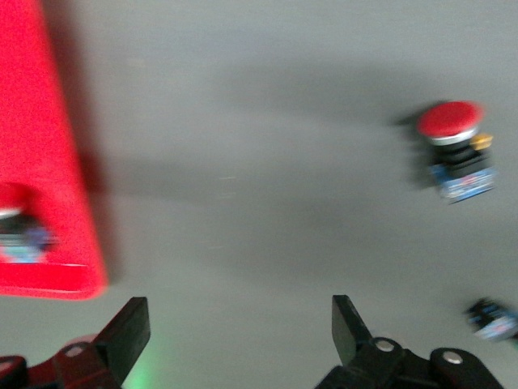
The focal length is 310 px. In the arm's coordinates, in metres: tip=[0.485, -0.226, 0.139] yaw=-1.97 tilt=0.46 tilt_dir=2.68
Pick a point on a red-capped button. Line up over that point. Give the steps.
Red-capped button: pixel (448, 119)
Where the gripper would land: (253, 184)
Error right in the picture ≈ 0.150 m
Error up in the picture ≈ 0.063 m
Picture right, in the arm's axes = (cos(yaw), sin(yaw)) = (cos(-1.97), sin(-1.97)) = (-0.389, -0.921)
Picture up, in the arm's axes = (-sin(yaw), cos(yaw)) = (0.921, -0.389)
Move = error right × picture right + error up × picture up = 0.150 × (-0.389, -0.921) + 0.063 × (0.921, -0.389) = (0.000, -0.163) m
Target = tip + move = (0.485, -0.226) + (0.000, -0.163) = (0.485, -0.389) m
Length of the move = √(0.000² + (-0.163)²) = 0.163 m
Already lined up (within 0.02 m)? 0.163 ≥ 0.02, so no
